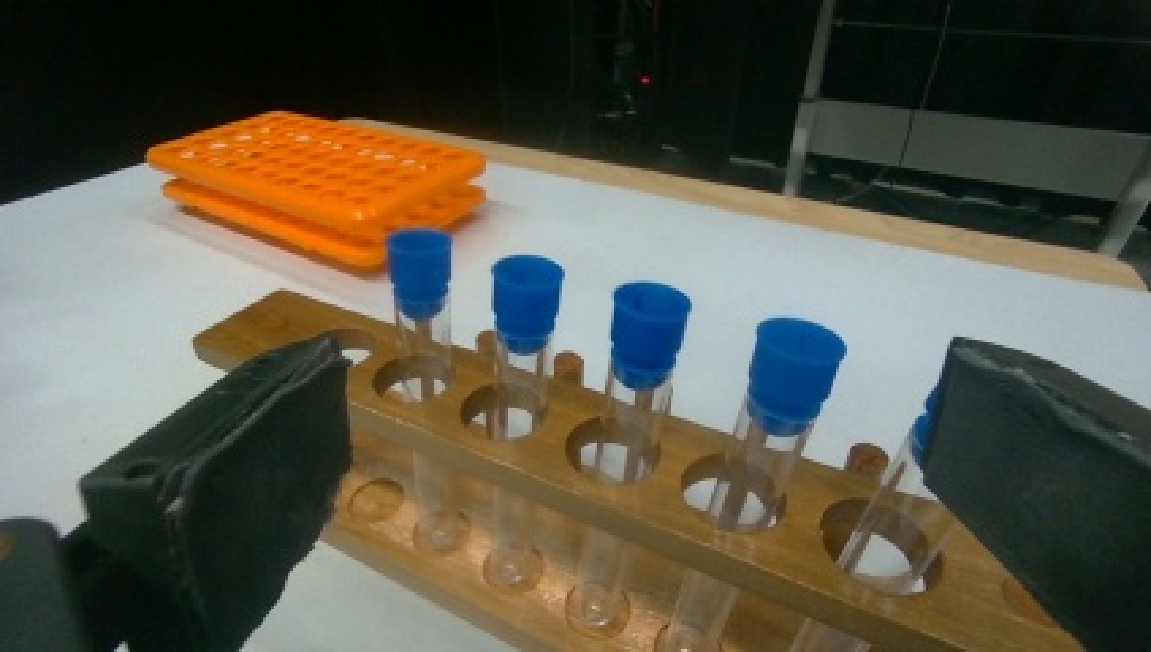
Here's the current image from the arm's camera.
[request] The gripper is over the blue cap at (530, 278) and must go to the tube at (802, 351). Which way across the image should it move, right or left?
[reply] right
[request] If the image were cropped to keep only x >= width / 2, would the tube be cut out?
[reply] no
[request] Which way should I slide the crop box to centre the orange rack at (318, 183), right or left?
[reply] left
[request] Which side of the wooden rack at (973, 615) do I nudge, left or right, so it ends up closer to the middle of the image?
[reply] right
